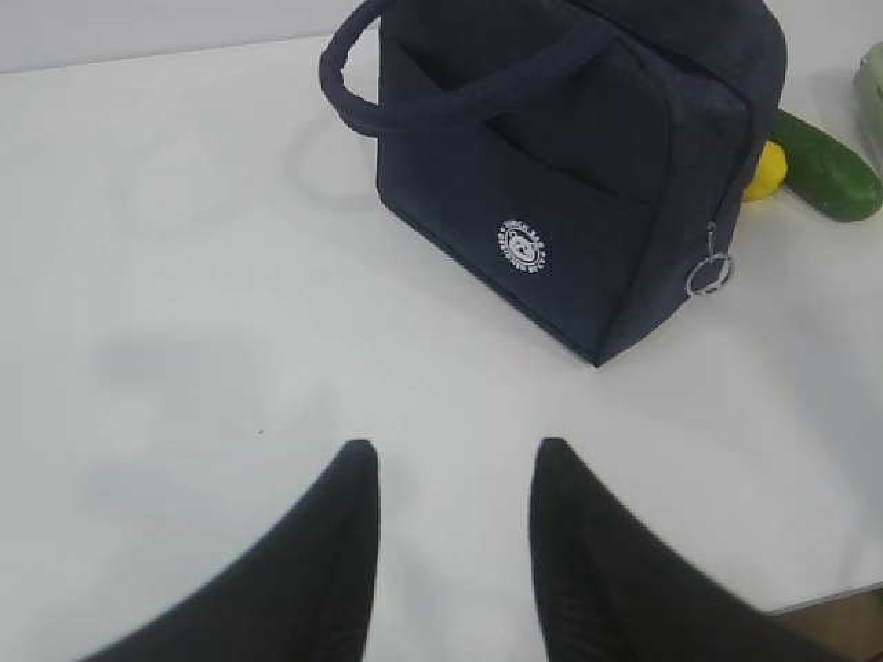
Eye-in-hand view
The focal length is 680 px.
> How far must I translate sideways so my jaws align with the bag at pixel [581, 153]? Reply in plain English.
Estimate: 6.1 cm right.
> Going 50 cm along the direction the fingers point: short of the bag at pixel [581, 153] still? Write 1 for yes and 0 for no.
0
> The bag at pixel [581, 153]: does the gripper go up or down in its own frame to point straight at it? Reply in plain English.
Move the gripper up.
